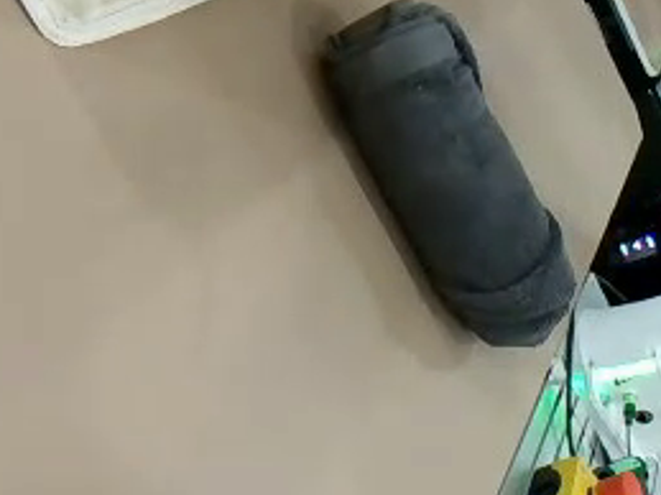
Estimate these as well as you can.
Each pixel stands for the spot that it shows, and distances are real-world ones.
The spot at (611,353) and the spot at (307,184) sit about 687 mm from each other.
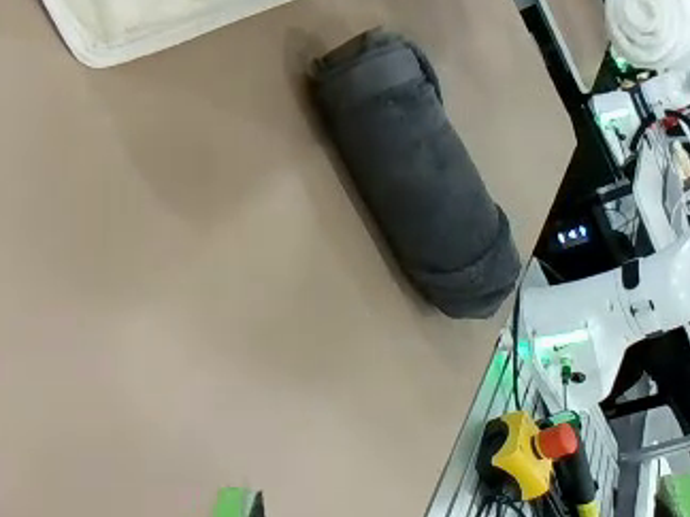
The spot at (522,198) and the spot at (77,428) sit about 617 mm from each other.
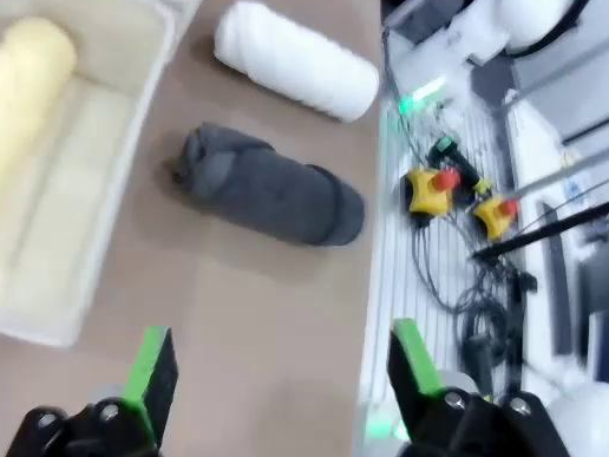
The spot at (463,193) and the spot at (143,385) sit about 902 mm from each other.
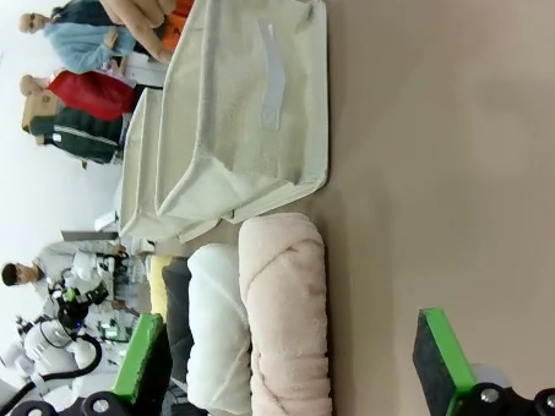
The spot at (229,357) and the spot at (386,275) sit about 268 mm from each other.
